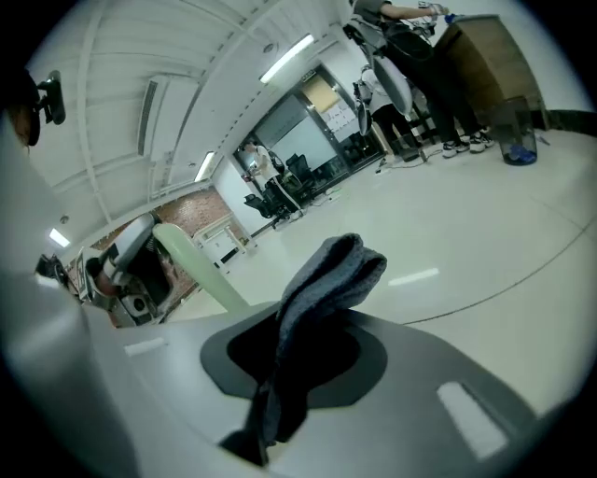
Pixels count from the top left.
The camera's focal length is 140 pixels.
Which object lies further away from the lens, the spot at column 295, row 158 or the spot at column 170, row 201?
the spot at column 170, row 201
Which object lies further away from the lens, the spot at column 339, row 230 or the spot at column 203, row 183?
the spot at column 203, row 183
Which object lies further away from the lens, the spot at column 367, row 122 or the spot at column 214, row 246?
the spot at column 214, row 246
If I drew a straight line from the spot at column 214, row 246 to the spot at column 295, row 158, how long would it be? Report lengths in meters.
roughly 3.1 meters
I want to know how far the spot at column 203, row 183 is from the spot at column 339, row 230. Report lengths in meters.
roughly 5.5 meters
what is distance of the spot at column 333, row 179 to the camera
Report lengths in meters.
roughly 3.4 meters
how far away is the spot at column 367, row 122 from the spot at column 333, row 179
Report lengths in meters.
roughly 2.0 meters
